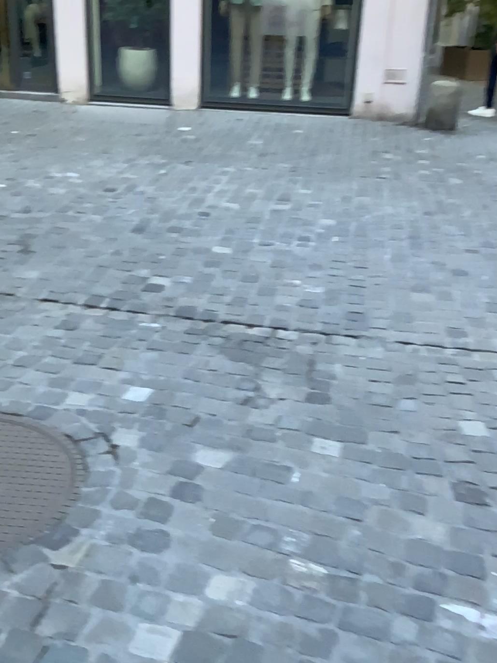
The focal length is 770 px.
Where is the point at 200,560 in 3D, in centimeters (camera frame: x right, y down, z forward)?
(-12, 56, 190)

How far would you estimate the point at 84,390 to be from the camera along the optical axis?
8.69 feet

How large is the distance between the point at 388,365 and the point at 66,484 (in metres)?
1.36

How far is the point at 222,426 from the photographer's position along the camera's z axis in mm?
2482

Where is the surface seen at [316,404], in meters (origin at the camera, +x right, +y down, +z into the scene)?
(0.23, 0.25, 2.65)

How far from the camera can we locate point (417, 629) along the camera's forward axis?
5.64ft

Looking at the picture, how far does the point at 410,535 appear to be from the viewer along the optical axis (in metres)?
2.03

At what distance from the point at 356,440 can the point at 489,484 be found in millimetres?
422

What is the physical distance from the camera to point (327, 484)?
2219mm

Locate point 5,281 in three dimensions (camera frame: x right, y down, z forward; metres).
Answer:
(-1.13, -0.23, 3.57)

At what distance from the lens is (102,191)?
4905 mm

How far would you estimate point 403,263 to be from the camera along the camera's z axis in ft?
13.3

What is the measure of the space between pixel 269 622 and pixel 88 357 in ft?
4.72

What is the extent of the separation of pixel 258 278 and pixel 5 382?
57.8 inches

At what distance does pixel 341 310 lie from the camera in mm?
3445

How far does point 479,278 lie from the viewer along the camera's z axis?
12.8 feet

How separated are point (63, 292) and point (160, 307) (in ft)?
1.53
